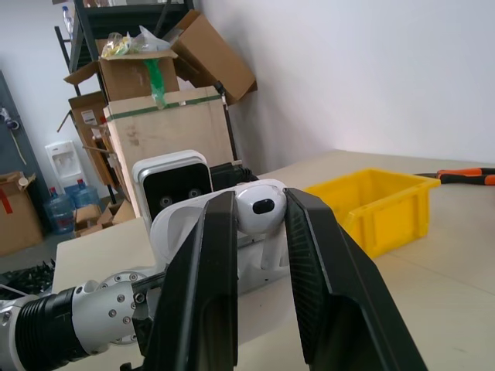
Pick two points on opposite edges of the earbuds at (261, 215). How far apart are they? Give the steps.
Physical size ≈ 1.5 cm
Edges: (260, 185), (263, 233)
Size in the image = √((263 − 260)² + (233 − 185)²) = 48 px
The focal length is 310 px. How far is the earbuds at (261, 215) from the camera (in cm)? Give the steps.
Depth = focal length × physical size / size in the image = 310 × 1.5 / 48 = 9.7 cm
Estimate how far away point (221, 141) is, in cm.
120.6
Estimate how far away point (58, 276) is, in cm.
53.3
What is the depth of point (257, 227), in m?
0.094
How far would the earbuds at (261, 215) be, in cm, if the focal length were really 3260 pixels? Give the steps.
Depth = focal length × physical size / size in the image = 3260 × 1.5 / 48 = 101.9 cm
